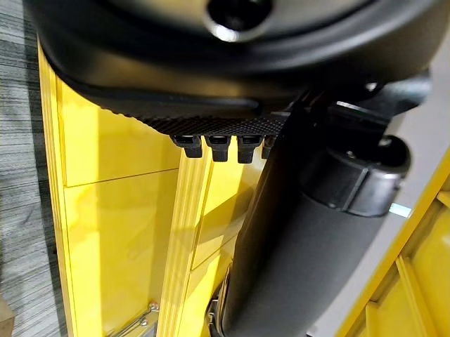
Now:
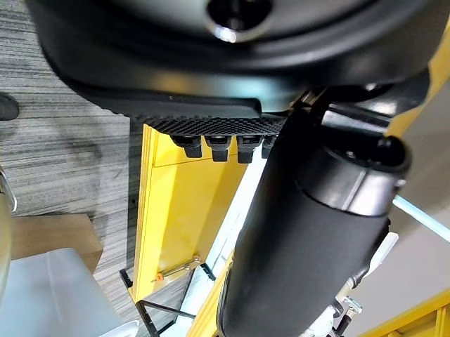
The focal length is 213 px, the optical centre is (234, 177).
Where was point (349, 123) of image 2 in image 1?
moved
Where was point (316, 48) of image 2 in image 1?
on the gripper
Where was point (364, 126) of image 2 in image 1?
moved
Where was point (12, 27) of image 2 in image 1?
out of view
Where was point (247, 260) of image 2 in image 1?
on the gripper
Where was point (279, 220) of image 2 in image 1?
on the gripper
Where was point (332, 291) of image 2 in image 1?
on the gripper
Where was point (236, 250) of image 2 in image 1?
on the gripper
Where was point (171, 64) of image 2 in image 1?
on the gripper
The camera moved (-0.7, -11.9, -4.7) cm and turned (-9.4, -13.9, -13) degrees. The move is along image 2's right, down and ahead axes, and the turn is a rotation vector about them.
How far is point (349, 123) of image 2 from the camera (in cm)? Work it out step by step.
Same point in image 1: it moved, so can't triangulate
Depth ≈ 5.4 cm
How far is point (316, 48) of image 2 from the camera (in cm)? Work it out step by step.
Same point in image 1: it moves with the camera, so can't triangulate
Depth ≈ 4.2 cm
